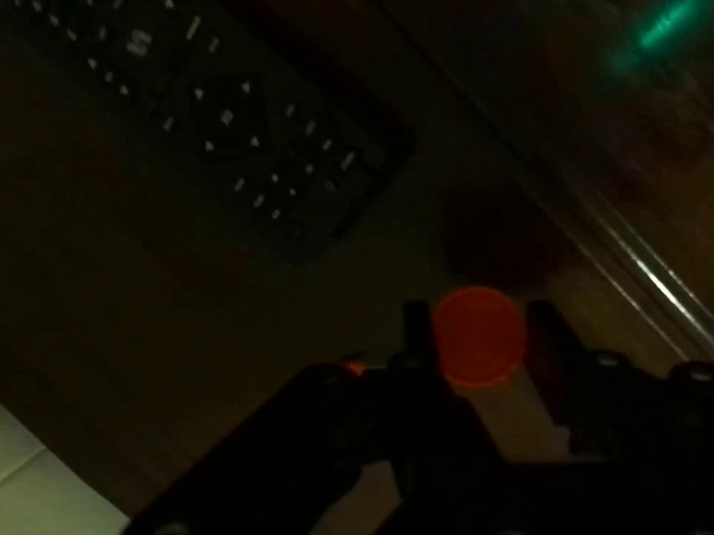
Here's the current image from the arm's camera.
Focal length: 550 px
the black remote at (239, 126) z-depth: 17.8 cm.
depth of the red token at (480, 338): 17.0 cm.
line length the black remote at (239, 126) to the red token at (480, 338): 10.3 cm.
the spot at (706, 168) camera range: 20.3 cm.
